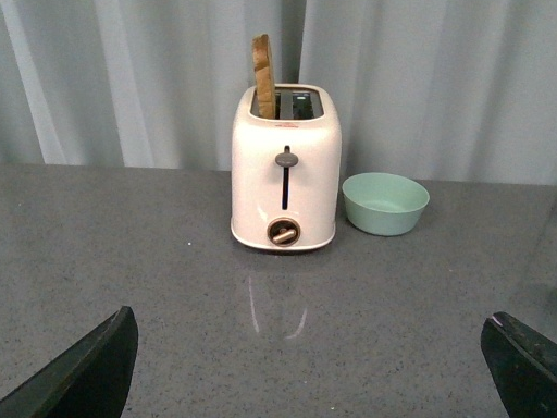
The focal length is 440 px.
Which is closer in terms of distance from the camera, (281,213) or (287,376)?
(287,376)

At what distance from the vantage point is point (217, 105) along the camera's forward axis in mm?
703

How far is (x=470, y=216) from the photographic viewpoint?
2.182ft

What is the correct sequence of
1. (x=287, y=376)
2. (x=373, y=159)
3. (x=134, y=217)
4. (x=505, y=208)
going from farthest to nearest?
(x=373, y=159) → (x=505, y=208) → (x=134, y=217) → (x=287, y=376)

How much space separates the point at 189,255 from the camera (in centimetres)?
54.5

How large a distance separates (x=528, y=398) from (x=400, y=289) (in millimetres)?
428

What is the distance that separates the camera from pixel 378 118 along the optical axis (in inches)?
28.29

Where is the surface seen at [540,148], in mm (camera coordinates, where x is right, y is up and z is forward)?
(435, 100, 735)

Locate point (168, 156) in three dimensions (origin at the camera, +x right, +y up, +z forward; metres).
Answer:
(-0.194, 0.092, 0.763)

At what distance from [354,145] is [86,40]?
464 mm

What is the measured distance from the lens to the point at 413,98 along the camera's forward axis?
68.6 centimetres

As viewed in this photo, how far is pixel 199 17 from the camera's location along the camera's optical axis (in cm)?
66.7

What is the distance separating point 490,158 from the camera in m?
0.754

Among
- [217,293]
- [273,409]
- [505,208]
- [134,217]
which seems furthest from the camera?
[505,208]

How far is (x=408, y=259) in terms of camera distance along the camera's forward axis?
1.814 feet

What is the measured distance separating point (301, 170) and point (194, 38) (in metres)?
0.342

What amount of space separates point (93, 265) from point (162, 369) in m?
0.199

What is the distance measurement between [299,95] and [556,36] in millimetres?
386

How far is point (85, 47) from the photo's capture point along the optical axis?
690 mm

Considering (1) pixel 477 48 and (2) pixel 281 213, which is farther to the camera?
(1) pixel 477 48

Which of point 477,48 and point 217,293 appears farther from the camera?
point 477,48

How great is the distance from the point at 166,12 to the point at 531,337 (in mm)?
690

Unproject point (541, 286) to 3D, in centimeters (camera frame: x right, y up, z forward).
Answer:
(31.0, -9.2, 51.2)
